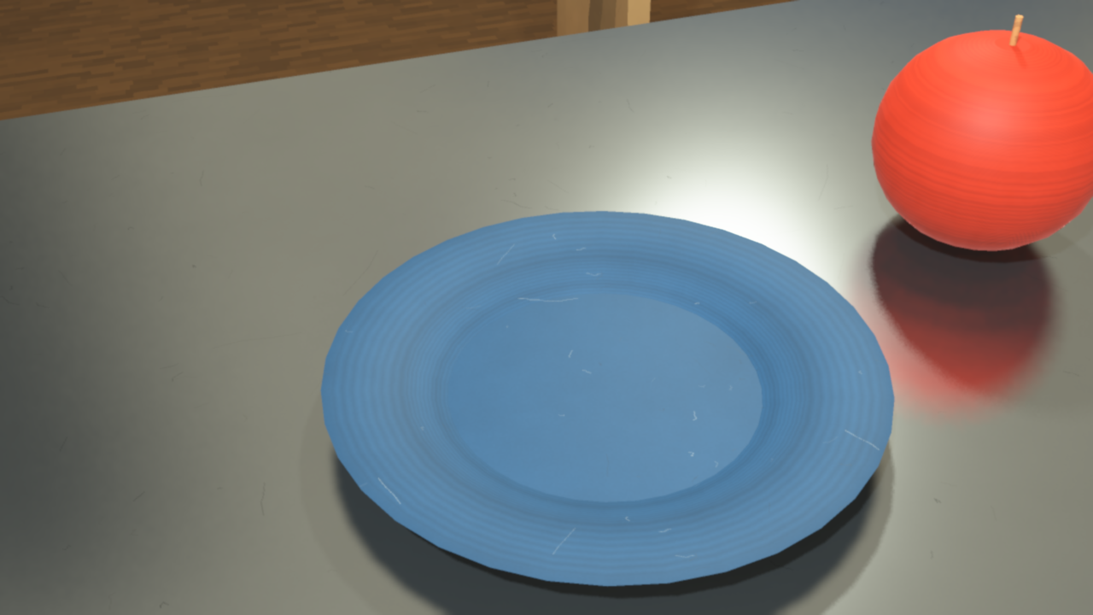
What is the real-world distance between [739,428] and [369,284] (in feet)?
0.489

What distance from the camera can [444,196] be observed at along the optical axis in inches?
18.45

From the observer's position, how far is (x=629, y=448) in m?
0.345

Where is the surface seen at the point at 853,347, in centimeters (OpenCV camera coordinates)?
(9.8, 1.3, 36.7)

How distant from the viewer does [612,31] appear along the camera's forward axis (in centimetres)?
59.7

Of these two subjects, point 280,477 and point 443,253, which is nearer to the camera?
point 280,477

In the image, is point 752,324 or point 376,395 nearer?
point 376,395

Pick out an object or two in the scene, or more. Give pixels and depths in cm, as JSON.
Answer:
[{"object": "plate", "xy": [607, 398], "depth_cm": 36.3}]

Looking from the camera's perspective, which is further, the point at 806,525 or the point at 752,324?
the point at 752,324

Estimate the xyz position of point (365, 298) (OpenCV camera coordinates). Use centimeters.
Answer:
(-6.1, -0.3, 38.9)

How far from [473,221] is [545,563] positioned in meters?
0.187

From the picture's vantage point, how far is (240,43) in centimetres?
258.0

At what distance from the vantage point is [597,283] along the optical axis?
1.343 ft

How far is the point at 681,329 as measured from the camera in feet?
1.281

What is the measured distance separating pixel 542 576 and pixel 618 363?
100mm

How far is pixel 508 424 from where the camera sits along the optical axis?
0.354 m

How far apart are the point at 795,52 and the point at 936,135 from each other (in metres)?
0.193

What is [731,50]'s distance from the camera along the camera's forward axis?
577 millimetres
